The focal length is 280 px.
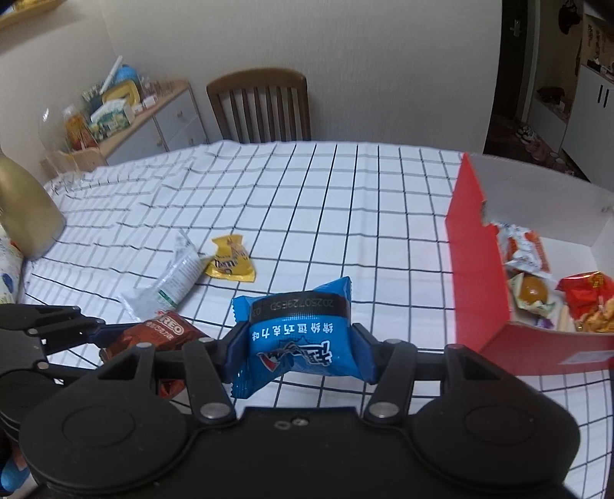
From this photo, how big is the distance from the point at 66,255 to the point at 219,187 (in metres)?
0.334

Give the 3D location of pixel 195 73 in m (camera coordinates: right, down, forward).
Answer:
(-0.440, -0.787, 0.949)

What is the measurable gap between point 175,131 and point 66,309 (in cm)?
100.5

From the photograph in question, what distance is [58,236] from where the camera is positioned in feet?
1.489

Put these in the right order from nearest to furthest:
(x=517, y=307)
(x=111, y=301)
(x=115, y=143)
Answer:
(x=517, y=307)
(x=111, y=301)
(x=115, y=143)

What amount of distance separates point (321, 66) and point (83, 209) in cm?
92.9

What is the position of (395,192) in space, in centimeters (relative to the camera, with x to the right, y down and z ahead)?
(13.5, -9.8, 38.6)

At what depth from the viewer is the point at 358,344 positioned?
4.36 inches

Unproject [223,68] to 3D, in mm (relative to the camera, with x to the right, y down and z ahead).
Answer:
(-311, -774, 932)

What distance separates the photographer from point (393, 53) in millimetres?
806

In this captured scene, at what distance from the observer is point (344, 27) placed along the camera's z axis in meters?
0.759

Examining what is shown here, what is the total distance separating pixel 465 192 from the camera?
25.6cm

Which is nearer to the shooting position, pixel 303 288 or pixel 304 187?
pixel 303 288

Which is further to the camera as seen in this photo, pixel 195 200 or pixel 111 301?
pixel 195 200

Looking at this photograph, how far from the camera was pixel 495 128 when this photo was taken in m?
1.936

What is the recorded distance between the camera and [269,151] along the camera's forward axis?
500mm

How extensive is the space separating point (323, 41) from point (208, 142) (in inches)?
27.47

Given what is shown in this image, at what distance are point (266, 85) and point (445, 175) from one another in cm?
82.5

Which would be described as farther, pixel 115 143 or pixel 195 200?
pixel 115 143

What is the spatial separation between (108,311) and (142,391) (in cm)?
34.2

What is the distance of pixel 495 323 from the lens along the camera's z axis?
0.521 feet

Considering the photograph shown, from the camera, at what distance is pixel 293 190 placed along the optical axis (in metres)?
0.417

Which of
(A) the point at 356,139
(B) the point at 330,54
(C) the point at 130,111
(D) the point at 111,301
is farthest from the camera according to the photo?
(A) the point at 356,139
